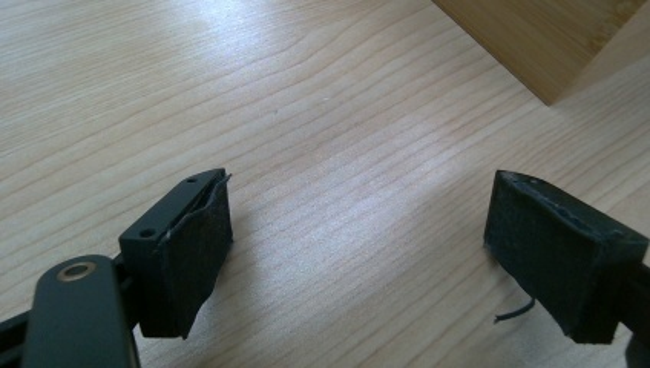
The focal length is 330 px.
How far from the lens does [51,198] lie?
108 millimetres

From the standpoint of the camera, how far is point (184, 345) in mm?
88

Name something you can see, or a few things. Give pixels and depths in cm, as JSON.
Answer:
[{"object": "box", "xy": [537, 42], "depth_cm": 11.6}]

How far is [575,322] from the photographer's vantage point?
6.3 cm

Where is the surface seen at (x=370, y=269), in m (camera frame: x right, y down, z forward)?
(0.014, 0.025, 0.097)

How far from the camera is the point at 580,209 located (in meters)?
0.065

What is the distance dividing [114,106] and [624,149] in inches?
7.35

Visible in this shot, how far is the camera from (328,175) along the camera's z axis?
112mm

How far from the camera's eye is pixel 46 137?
0.390ft

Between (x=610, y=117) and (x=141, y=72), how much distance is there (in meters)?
0.181

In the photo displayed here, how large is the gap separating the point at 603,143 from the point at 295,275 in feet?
0.384

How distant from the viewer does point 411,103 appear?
12.5 centimetres

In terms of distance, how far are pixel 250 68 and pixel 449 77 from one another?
0.080 metres

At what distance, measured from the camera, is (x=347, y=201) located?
107 millimetres

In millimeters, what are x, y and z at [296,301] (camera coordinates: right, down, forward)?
(-8, 33, 93)

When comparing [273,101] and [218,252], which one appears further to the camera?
[273,101]

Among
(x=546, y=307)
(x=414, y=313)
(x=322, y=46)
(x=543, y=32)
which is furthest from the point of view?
(x=322, y=46)

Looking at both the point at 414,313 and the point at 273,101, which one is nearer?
the point at 414,313
